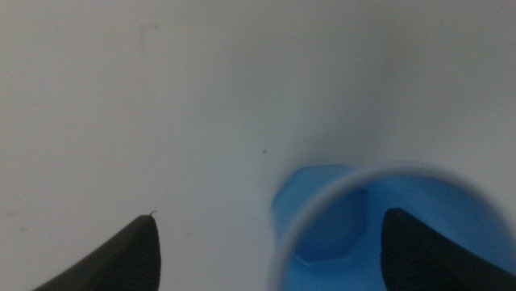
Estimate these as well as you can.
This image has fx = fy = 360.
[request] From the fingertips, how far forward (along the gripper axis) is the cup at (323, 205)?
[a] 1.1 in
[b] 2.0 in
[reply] b
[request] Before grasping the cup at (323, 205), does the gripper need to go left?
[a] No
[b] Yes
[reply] a
